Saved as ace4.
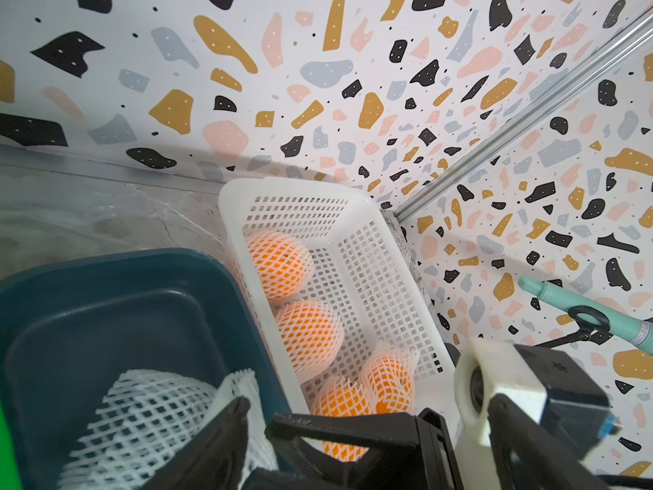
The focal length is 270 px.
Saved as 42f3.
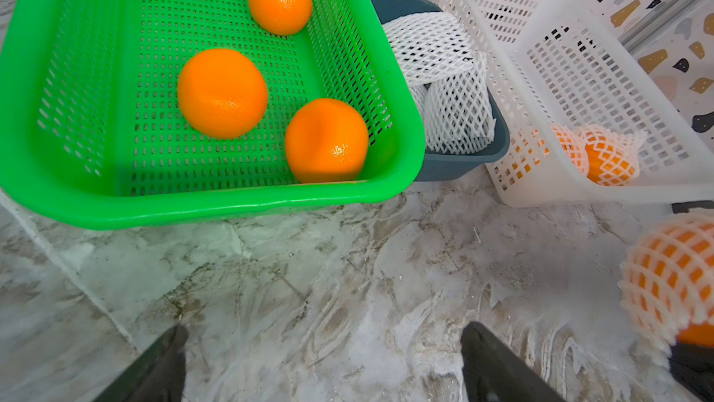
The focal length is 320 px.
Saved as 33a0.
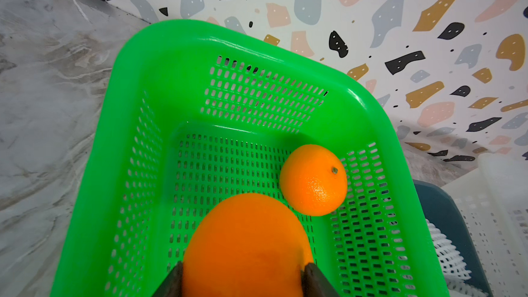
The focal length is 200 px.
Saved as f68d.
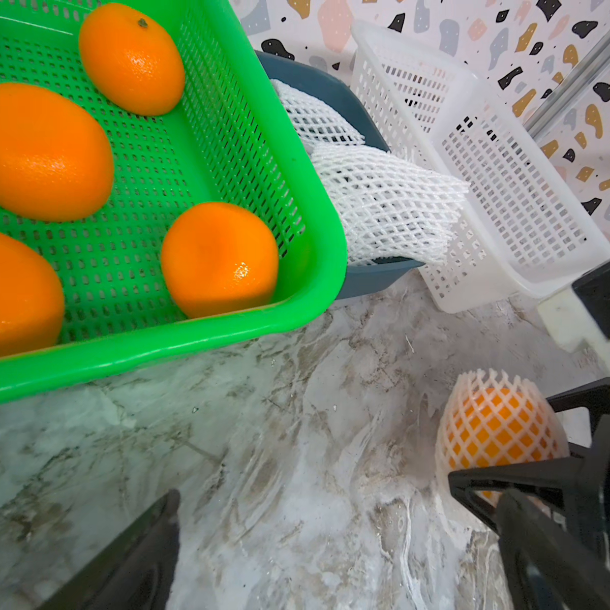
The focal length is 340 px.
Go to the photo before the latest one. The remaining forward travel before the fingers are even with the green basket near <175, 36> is eleven centimetres.
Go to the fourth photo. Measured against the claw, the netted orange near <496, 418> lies right.
